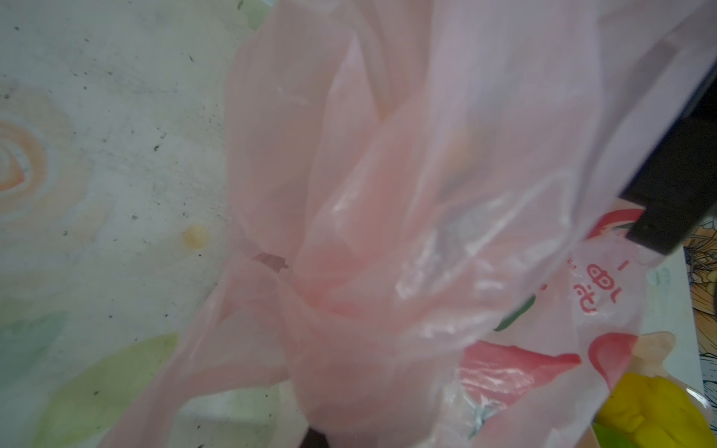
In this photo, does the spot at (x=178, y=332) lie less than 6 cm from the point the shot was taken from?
Nope.

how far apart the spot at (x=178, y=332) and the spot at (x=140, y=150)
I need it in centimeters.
The distance is about 9.0 cm.

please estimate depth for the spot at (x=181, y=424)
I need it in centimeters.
Estimated at 12.0 cm.

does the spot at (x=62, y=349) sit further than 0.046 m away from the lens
Yep.

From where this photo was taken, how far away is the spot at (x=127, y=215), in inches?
Around 4.9 in.

